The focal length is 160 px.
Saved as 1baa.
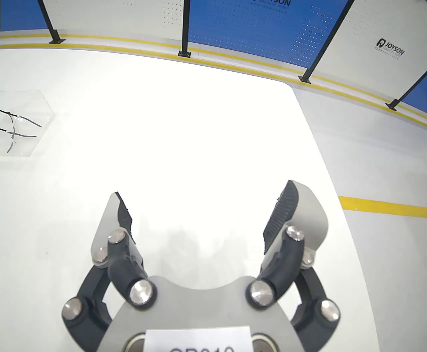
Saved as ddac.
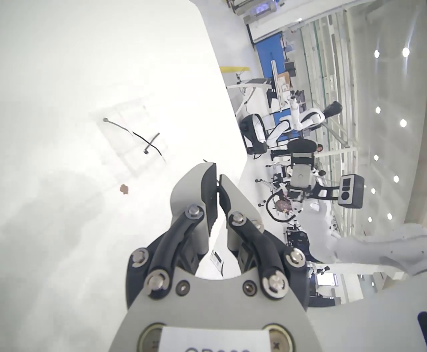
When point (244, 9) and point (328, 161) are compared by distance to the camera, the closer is point (244, 9).
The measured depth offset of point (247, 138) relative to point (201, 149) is 2.4 m.
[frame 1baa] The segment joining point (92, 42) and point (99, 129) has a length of 1.8 m.
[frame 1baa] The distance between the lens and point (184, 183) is 0.2 m.
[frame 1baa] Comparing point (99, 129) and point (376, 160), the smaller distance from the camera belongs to point (99, 129).
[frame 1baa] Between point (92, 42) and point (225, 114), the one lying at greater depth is point (92, 42).
